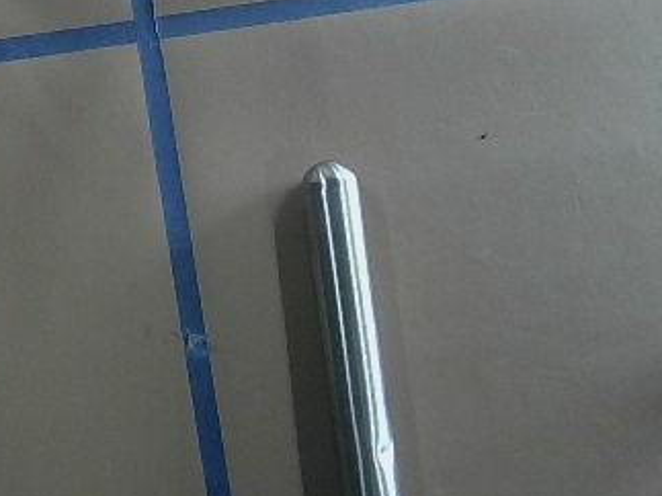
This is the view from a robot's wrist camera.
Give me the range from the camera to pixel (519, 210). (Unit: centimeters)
Looks like 42.1 cm.
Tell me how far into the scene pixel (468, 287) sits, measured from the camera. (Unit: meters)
Maybe 0.418 m.
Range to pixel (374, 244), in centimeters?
I'd estimate 41.0 cm.
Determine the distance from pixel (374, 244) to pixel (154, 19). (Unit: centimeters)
Just about 13.3 cm.
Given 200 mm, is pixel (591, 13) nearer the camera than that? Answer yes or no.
no
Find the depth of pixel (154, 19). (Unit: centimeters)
39.0 cm.
